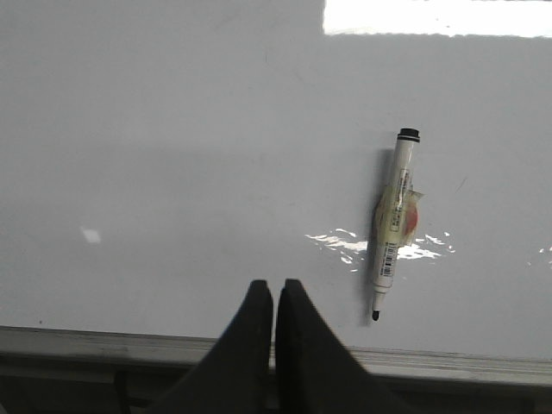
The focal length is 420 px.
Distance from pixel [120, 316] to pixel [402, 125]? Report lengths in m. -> 0.256
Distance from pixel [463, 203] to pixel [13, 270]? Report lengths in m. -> 0.341
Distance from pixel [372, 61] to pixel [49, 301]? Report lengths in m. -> 0.301
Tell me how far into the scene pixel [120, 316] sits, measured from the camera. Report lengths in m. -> 0.321
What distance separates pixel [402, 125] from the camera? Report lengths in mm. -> 320
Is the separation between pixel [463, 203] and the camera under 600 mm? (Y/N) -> Y.
